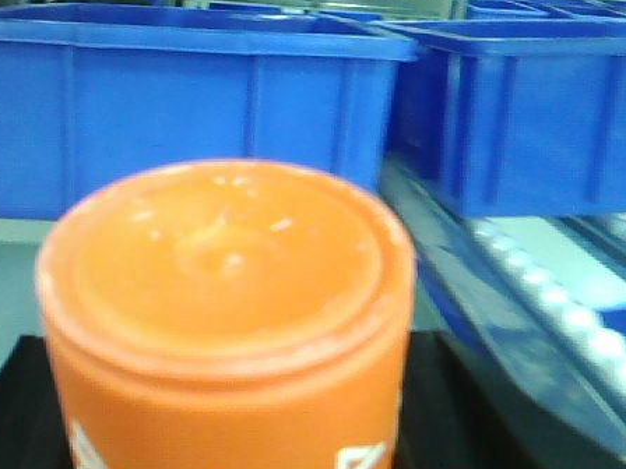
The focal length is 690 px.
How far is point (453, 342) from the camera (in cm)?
10.4
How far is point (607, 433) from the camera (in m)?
0.32
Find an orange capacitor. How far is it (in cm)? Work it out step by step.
Location: (227, 296)
Edges: (48, 353), (405, 353)
Apparent size = 405 - 48 = 357 px
Real size ~ 4.0 cm
Distance = focal length * real size / apparent size = 690 * 4.0 / 357 = 7.7 cm
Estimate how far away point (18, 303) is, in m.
0.44
